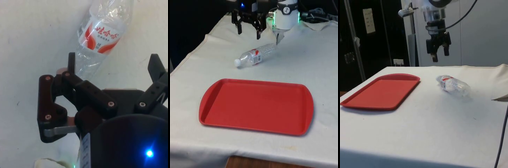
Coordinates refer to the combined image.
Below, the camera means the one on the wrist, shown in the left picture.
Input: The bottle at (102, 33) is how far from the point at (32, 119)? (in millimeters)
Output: Around 325 millimeters
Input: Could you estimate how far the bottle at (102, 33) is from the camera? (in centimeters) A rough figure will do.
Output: Around 32 centimeters
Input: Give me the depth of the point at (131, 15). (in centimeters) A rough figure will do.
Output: Around 31 centimeters
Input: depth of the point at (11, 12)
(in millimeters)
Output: Around 350 millimeters
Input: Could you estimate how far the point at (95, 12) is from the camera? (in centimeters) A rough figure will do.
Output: Around 31 centimeters
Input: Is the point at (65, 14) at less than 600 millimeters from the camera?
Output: Yes
